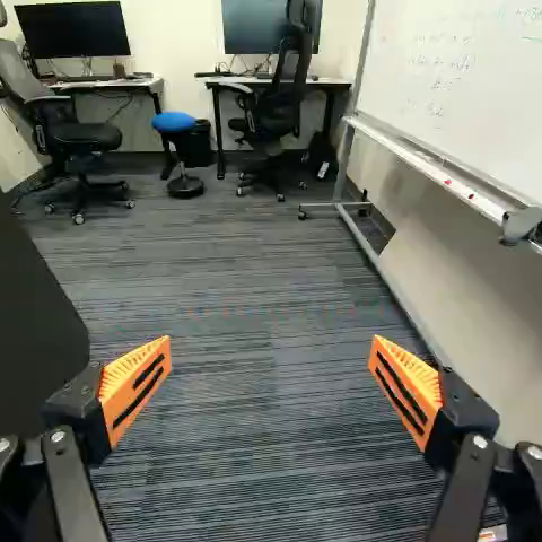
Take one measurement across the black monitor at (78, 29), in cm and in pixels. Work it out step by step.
Real span ~ 80.6 cm
Opposite edges: (22, 31), (124, 28)
Span in pixels = sqrt((124 - 22)**2 + (31 - 28)**2) = 102 px
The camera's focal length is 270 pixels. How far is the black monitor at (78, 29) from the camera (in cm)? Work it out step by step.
Depth = focal length * real span / span in pixels = 270 * 80.6 / 102 = 213.4 cm
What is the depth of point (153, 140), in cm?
293.2
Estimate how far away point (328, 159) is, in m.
2.547
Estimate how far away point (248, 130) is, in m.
2.109
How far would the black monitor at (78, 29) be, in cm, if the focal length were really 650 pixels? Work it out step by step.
Depth = focal length * real span / span in pixels = 650 * 80.6 / 102 = 513.6 cm
